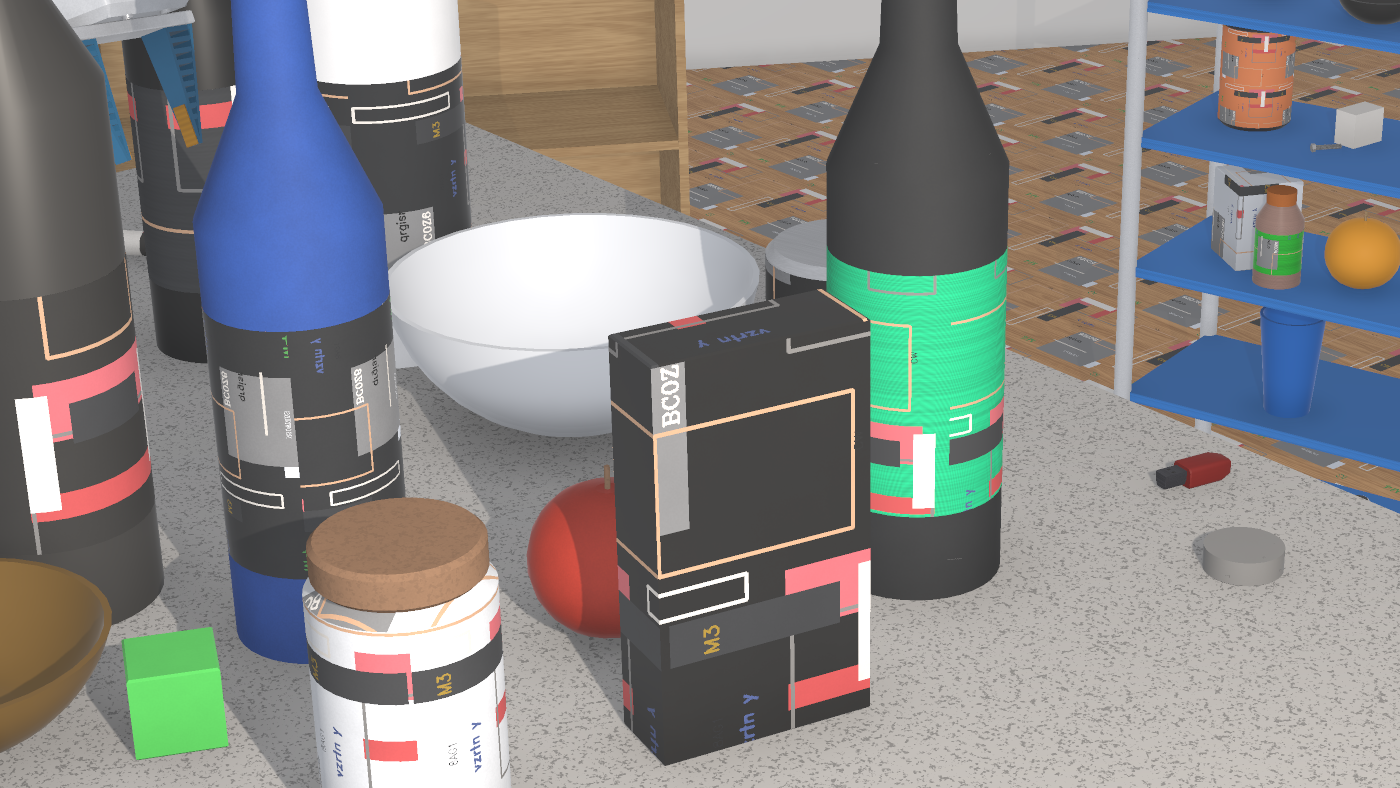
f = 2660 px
Comparing the bowl at x=554, y=307 and the cube at x=174, y=693, the smaller distance from the camera belongs to the cube.
The image puts pixel x=755, y=674 at a depth of 103cm.
In camera coordinates, the cap at x=1243, y=556 has a depth of 115cm.
Of pixel x=982, y=272 and pixel x=447, y=527, the more remote from the camera is pixel x=982, y=272.
